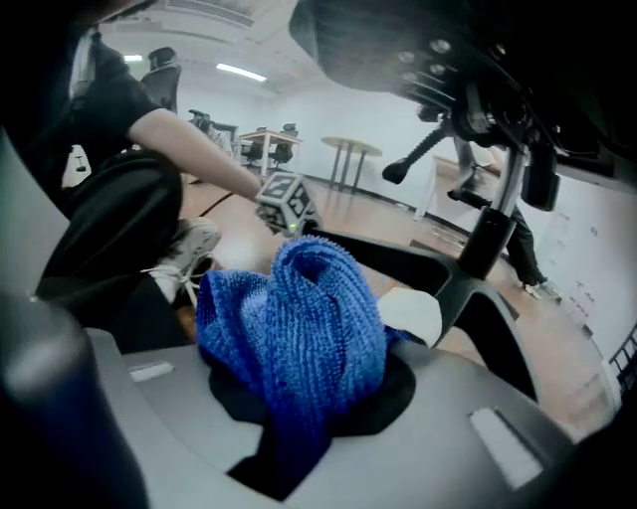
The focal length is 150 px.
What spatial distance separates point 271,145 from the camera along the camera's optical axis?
2900 mm

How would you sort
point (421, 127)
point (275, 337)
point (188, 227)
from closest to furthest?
1. point (275, 337)
2. point (188, 227)
3. point (421, 127)

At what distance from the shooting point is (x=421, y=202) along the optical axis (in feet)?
4.805

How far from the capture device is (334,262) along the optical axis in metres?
0.072

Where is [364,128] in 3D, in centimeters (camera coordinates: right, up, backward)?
(86.9, 215.0, -217.7)

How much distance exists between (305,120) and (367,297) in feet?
12.493

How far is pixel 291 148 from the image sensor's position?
287.7 centimetres

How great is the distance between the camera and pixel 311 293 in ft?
0.217

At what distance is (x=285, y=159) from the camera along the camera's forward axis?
9.580ft

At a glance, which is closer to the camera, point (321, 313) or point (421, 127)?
point (321, 313)

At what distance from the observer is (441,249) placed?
0.833m

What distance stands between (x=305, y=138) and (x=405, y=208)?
2.448 m

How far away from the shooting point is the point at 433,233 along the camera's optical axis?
1.173 metres

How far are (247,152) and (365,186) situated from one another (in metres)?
2.836

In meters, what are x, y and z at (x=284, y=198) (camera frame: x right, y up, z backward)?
(-0.047, 0.078, -0.217)

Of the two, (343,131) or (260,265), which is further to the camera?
(343,131)

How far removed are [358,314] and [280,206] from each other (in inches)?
7.73

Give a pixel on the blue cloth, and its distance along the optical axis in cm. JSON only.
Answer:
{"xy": [300, 319], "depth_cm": 6.2}
